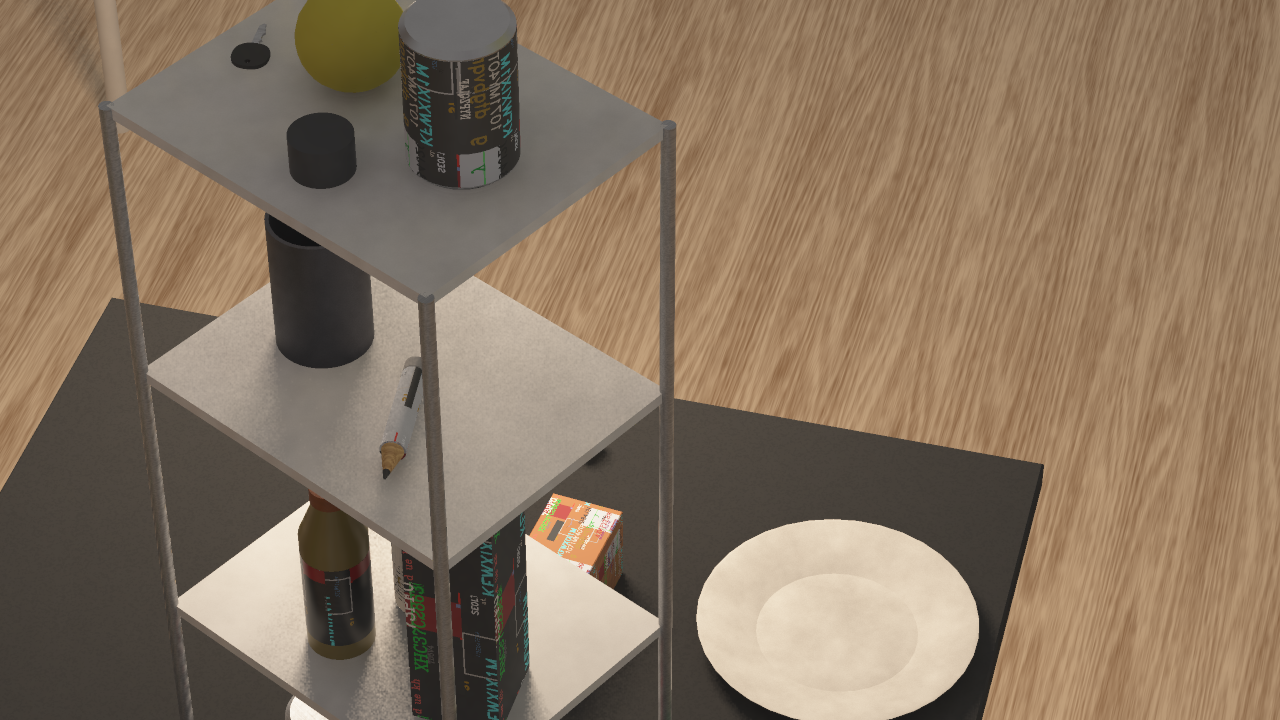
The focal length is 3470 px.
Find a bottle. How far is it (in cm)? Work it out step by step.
Location: (336, 581)
Opposite edges: (301, 576), (371, 571)
Span in pixels = sqrt((371 - 301)**2 + (576 - 571)**2) = 70 px
True span ~ 5.1 cm
Depth = focal length * true span / span in pixels = 3470 * 5.1 / 70 = 252.8 cm
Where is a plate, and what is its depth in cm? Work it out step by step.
Location: (837, 621)
Opposite edges: (696, 619), (978, 619)
Span in pixels = 978 - 696 = 282 px
True span ~ 23.5 cm
Depth = focal length * true span / span in pixels = 3470 * 23.5 / 282 = 289.2 cm
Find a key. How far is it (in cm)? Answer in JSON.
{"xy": [252, 52], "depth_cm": 231.3}
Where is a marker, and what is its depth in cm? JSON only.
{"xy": [402, 415], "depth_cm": 237.2}
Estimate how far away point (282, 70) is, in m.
2.303
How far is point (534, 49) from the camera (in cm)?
471.2
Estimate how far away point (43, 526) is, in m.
2.996
